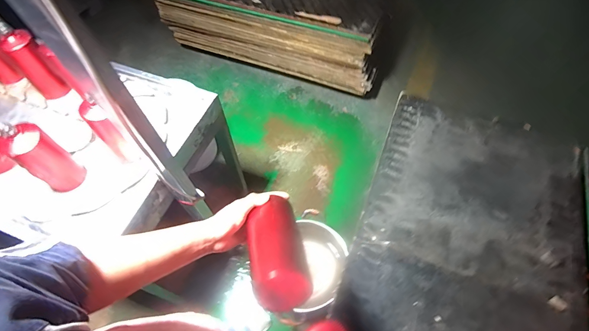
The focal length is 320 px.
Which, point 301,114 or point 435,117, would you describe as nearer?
point 435,117

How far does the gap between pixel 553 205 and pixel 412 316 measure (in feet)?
1.824

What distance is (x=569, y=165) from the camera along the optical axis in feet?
3.227

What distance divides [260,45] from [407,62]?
35.71 inches

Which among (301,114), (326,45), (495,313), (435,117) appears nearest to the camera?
(495,313)

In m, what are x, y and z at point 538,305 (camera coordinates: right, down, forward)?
(0.614, 0.352, 0.773)

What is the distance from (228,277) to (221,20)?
50.31 inches

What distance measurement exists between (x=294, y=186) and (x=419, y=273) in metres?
0.864

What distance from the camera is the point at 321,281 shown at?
47.02 inches

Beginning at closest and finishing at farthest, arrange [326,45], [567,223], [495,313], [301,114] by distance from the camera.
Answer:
1. [495,313]
2. [567,223]
3. [326,45]
4. [301,114]

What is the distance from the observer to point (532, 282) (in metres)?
0.802

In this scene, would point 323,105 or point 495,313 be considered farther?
point 323,105

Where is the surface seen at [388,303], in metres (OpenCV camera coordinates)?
(0.238, 0.346, 0.795)

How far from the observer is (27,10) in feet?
1.376

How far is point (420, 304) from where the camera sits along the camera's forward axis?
30.88 inches

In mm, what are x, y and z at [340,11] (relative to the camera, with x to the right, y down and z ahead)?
(245, -804, 1691)

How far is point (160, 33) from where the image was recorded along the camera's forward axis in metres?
2.110

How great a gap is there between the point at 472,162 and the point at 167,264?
0.916 metres

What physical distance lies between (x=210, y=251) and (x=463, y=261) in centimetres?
67.8

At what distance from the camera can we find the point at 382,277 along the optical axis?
82.9cm

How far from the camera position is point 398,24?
2.010m

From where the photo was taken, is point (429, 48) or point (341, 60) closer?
point (341, 60)

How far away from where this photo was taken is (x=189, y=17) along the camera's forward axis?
1.767 m
